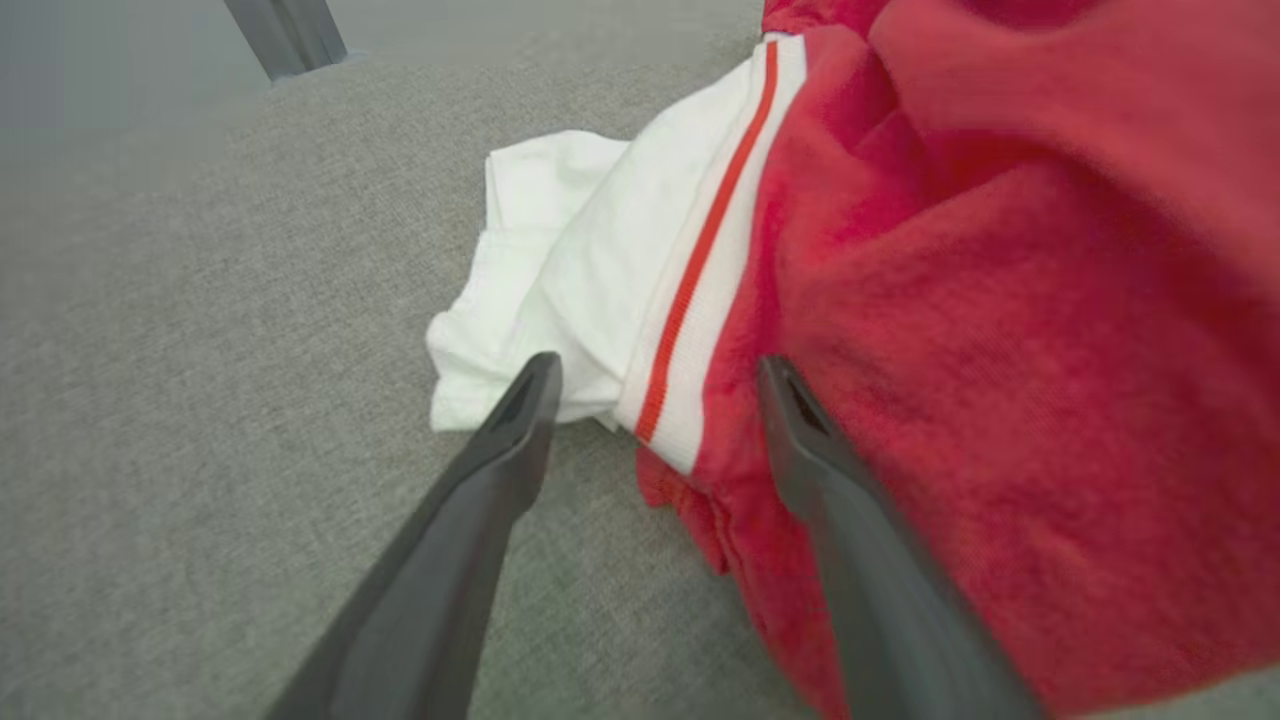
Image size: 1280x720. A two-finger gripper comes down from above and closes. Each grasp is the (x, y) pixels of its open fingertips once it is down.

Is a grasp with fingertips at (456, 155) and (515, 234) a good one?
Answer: No

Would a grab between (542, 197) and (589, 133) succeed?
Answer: No

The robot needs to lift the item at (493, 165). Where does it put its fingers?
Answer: [[513, 132], [589, 216]]

